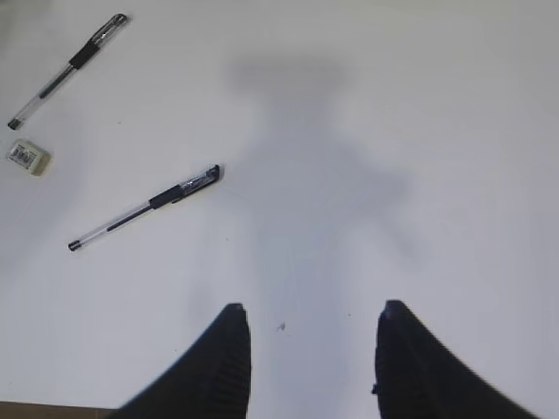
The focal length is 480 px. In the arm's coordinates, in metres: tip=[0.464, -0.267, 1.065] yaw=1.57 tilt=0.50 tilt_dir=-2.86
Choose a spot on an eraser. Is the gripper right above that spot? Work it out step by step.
Eraser: pixel (27, 156)
Where the gripper would land: (353, 264)
Offset right in the image ≈ -0.297 m
Offset up in the image ≈ 0.099 m
Image right, in the arm's axes = (cos(yaw), sin(yaw)) = (cos(1.57), sin(1.57)) = (0.001, 1.000)
Image up, in the arm's axes = (-sin(yaw), cos(yaw)) = (-1.000, 0.001)
Move = offset right * image right + offset up * image up = -0.297 * (0.001, 1.000) + 0.099 * (-1.000, 0.001) = (-0.099, -0.297) m
New position = tip + move = (0.464, -0.267) + (-0.099, -0.297) = (0.365, -0.564) m
Length of the move = sqrt((-0.099)^2 + (-0.297)^2) = 0.313 m
Lined up (within 0.02 m)? 0.313 >= 0.02, so no
